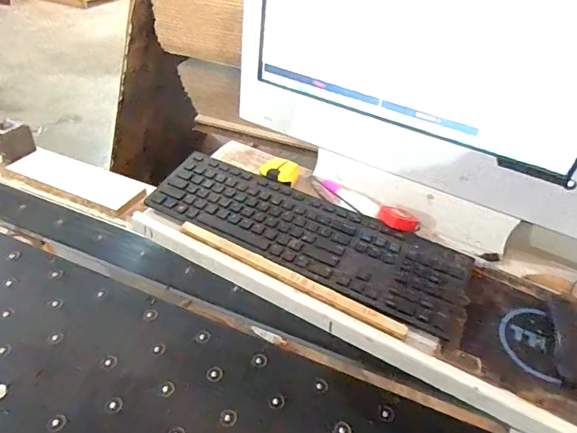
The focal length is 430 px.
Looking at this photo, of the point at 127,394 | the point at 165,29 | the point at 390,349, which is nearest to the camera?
the point at 390,349

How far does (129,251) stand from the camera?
32.50 inches

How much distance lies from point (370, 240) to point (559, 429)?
0.279 metres

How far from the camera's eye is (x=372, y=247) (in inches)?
22.02

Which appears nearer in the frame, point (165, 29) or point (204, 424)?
point (204, 424)

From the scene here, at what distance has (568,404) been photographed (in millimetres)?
445

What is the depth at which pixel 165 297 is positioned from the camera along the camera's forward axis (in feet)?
2.602

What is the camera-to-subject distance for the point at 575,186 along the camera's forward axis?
521 millimetres

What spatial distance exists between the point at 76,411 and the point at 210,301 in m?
0.271

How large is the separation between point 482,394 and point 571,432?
0.281 feet

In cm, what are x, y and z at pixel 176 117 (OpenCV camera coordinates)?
(-51.5, -45.4, 199.5)

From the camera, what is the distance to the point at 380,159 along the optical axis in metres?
0.676

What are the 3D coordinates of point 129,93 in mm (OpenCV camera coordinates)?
(-665, -514, 1818)

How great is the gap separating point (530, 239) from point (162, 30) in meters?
1.541

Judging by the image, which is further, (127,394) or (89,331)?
(89,331)

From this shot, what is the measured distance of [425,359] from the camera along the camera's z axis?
0.479m

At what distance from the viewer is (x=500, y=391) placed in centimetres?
45.0

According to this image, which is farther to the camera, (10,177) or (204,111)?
(204,111)

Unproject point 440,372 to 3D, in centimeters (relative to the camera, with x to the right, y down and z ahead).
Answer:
(16.5, 16.9, 47.0)

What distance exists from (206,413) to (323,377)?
0.175 m

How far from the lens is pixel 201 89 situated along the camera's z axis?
1.941 m

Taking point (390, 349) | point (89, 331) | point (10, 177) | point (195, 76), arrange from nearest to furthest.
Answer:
point (390, 349)
point (89, 331)
point (10, 177)
point (195, 76)

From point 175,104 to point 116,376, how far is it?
1.544 meters
